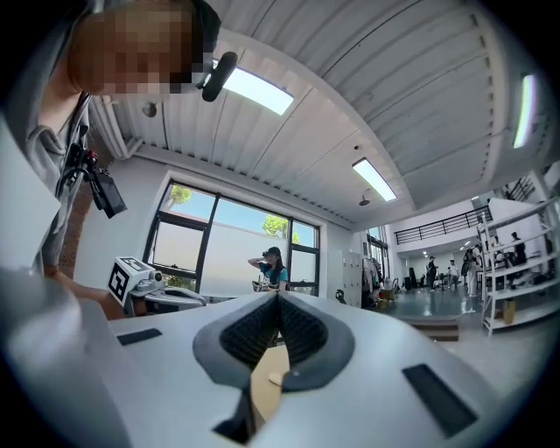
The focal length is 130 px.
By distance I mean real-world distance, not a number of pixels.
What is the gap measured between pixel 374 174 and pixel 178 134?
9.165 ft

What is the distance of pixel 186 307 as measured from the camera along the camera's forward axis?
167 mm

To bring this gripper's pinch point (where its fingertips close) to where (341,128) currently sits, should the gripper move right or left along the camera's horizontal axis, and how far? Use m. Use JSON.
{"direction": "right", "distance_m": 0.747}

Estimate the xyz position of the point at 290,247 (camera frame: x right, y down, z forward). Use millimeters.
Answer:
(234, 480, 2922)

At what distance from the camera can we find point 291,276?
2804 mm

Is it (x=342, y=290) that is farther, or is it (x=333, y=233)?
(x=333, y=233)

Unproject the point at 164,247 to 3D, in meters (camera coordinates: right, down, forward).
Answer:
(-1.870, 0.351, 1.751)

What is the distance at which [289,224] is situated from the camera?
307.1 cm

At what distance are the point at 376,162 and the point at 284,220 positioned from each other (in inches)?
84.66

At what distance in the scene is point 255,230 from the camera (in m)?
2.634

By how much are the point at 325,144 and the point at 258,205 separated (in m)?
1.693

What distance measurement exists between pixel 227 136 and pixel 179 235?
1722 mm

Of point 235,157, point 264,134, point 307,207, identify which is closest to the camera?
point 264,134

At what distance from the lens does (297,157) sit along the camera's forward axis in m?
1.834

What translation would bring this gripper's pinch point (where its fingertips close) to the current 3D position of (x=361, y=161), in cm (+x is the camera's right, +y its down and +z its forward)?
(96.9, -80.6, 120.9)

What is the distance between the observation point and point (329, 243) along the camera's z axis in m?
3.180

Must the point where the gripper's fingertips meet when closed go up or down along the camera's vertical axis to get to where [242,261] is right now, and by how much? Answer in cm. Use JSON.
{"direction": "down", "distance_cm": 60.3}

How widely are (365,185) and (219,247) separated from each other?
2.914 meters

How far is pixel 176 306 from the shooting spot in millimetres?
164

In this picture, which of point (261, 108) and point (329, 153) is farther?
point (329, 153)

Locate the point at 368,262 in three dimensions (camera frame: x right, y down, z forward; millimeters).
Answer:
(2669, 1115, 3453)

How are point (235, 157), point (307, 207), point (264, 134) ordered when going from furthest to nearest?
1. point (307, 207)
2. point (235, 157)
3. point (264, 134)

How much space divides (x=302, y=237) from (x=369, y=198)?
180.9cm

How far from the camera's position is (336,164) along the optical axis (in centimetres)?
184.2

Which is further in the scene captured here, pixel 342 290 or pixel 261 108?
pixel 342 290

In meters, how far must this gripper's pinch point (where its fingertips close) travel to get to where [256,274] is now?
2.518

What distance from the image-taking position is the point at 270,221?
2.870 meters
